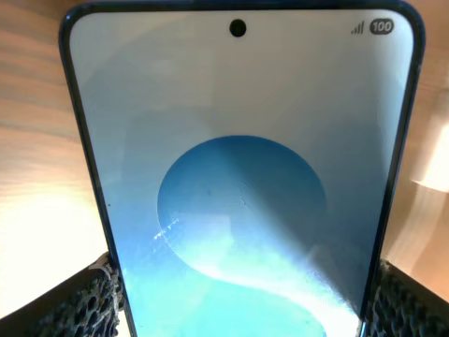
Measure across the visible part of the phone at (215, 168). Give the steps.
Actual size ≈ 7.4 cm
Edges: (89, 168), (397, 168)
Apparent size = 397 - 89 = 308 px
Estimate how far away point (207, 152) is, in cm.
7.1
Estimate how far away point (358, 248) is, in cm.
8.0
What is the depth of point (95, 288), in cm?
8.3
